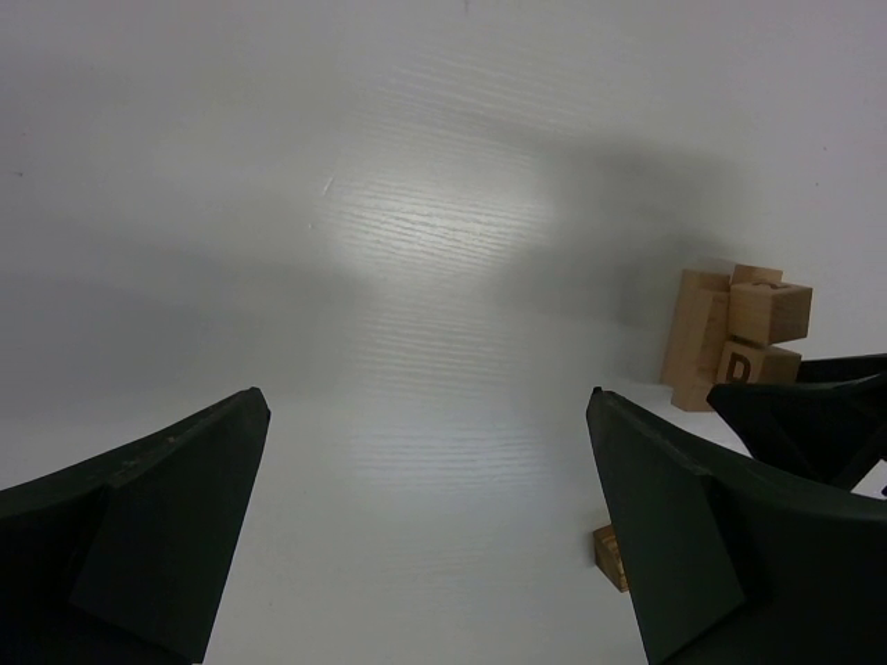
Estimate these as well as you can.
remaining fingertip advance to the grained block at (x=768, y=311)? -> ~11.6 centimeters
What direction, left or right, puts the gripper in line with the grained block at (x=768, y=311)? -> Right
